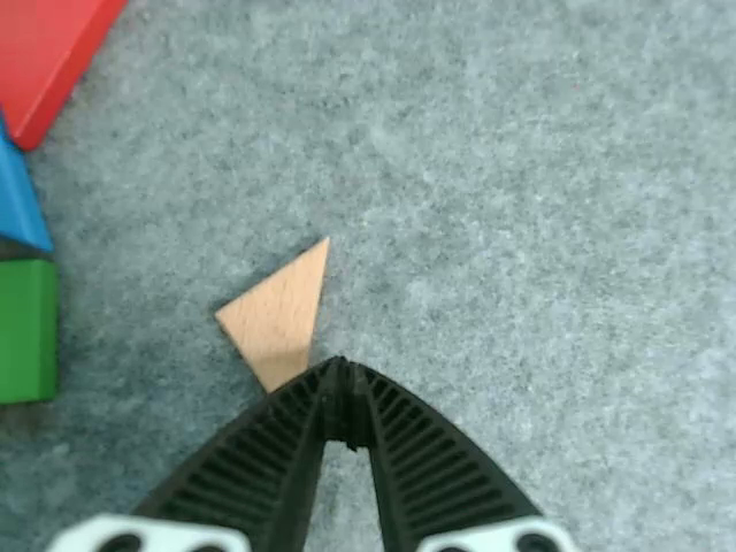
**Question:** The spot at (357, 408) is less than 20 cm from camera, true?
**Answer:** yep

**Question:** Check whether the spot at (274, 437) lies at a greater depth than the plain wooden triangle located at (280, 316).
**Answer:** nope

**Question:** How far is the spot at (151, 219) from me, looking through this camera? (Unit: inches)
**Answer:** 5.5 in

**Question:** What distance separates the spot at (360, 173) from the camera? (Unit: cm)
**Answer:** 14.4 cm

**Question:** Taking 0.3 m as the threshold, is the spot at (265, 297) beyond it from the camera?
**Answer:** nope

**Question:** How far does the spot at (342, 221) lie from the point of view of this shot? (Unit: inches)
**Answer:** 5.6 in

